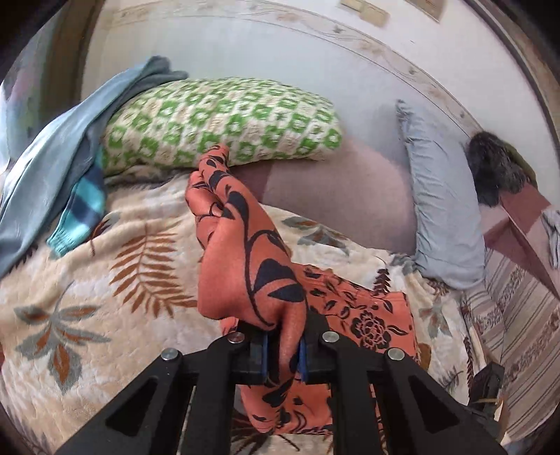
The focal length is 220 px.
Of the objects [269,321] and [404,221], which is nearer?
[269,321]

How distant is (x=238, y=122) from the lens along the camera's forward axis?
0.348 m

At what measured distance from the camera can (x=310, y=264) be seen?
404mm

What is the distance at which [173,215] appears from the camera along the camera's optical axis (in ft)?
1.169

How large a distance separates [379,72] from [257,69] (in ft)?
1.372

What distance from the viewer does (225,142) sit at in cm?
35.7

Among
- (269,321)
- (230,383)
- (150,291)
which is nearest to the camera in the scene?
(230,383)

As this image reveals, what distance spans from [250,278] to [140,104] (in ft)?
1.492

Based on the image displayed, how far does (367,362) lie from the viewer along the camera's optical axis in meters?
0.066

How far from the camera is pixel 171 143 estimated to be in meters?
0.330

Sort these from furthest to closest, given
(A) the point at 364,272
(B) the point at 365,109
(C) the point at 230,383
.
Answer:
1. (B) the point at 365,109
2. (A) the point at 364,272
3. (C) the point at 230,383

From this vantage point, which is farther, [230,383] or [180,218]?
[180,218]

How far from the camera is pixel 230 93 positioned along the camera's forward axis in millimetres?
369

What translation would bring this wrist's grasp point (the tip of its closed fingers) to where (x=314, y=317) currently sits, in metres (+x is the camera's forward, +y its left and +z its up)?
(-0.036, -0.016, -0.001)

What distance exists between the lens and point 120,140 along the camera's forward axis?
0.938 ft

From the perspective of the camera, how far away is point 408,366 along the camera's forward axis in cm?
5.5

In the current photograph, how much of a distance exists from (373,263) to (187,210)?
1.333ft

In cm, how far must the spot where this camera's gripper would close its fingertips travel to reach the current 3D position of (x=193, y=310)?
18.1

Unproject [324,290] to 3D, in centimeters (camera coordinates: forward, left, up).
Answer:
(32.7, -7.1, -7.7)

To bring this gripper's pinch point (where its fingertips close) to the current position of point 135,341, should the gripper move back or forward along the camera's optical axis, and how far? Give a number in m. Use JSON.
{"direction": "forward", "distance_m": 0.063}

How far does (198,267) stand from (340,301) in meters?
0.225

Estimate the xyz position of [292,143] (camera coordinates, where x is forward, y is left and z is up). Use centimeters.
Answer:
(38.3, -2.5, 18.9)

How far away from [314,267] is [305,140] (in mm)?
243

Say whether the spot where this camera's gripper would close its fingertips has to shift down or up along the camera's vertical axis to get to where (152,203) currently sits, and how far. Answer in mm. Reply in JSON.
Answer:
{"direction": "up", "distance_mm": 102}

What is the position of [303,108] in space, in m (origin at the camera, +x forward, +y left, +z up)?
(0.376, -0.049, 0.270)

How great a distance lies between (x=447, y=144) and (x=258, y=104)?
0.602 metres

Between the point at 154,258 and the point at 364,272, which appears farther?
the point at 364,272
